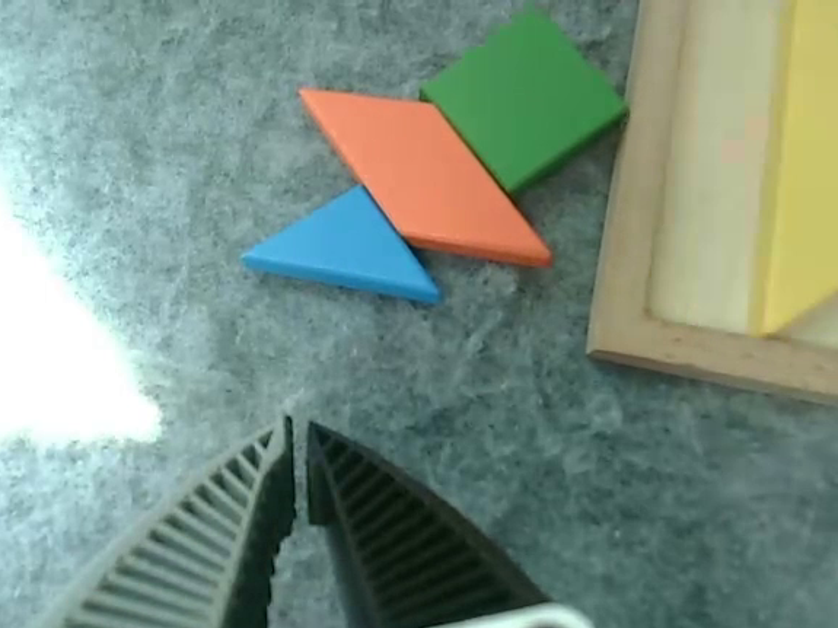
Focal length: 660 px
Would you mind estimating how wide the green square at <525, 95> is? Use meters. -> Around 0.032 meters, I'd say.
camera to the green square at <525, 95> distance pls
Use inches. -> Roughly 5.7 inches from the viewpoint.
